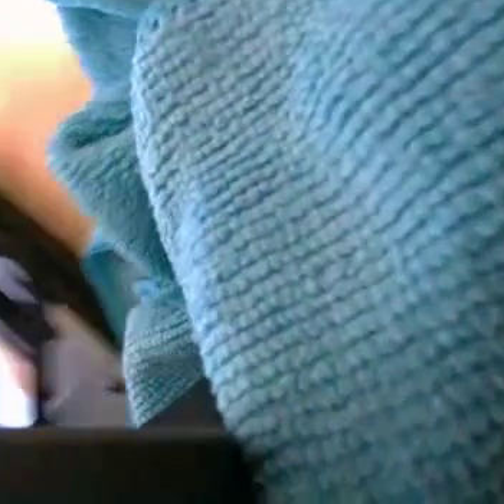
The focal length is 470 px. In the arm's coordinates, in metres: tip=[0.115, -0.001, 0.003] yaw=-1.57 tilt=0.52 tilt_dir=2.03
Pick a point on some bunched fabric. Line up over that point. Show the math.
Bunched fabric: pixel (234, 362)
Where the gripper would land: (338, 287)
Error right in the picture ≈ 0.005 m, ignoring height (the point only appears left of the landing spot because of the viewpoint)
Error up in the picture ≈ 0.029 m, ignoring height (the point only appears below the landing spot because of the viewpoint)
Picture right, in the arm's axes = (cos(yaw), sin(yaw)) = (cos(-1.57), sin(-1.57)) = (0.001, -1.000)
Picture up, in the arm's axes = (-sin(yaw), cos(yaw)) = (1.000, 0.001)
Move = error right * picture right + error up * picture up = 0.005 * (0.001, -1.000) + 0.029 * (1.000, 0.001) = (0.029, -0.005) m
Goal = tip + move = (0.115, -0.001) + (0.029, -0.005) = (0.144, -0.006) m
Distance to move = sqrt(0.029^2 + (-0.005)^2) = 0.029 m
Lined up already (within 0.02 m)? 0.029 >= 0.02, so no
